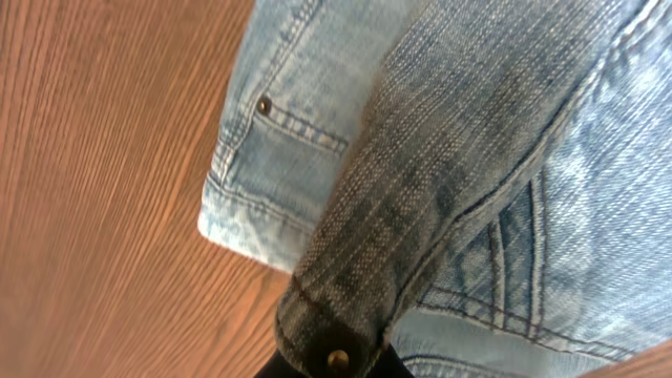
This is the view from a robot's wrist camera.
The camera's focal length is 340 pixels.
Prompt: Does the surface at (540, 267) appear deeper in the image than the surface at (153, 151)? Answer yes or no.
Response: no

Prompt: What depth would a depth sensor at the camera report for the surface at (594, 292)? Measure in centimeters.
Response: 16.0 cm

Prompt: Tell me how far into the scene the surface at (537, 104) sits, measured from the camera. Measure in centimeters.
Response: 13.1 cm

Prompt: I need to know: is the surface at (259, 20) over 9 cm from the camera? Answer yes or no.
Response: yes

